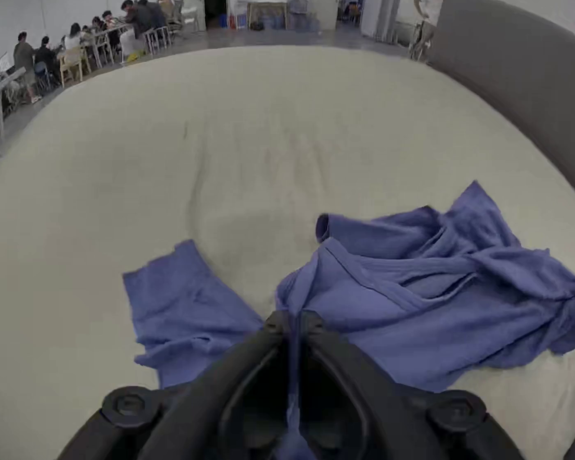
**Which of these is closer to the viewer: the surface at x=452, y=247 or the surface at x=103, y=114?**
The surface at x=452, y=247

**What's the range from the camera to the surface at x=154, y=40?**
About 298.1 centimetres

**Find the depth of the surface at x=447, y=111.**
About 49.2 centimetres

**Tell me the distance from the viewpoint to the surface at x=345, y=107.**
About 42.4 centimetres

**I'm wondering how far the surface at x=103, y=114 is from the surface at x=452, y=247.**
About 75.4 centimetres

**Which one is farther, camera-wise: the surface at x=440, y=259 or the surface at x=296, y=43?**
The surface at x=296, y=43

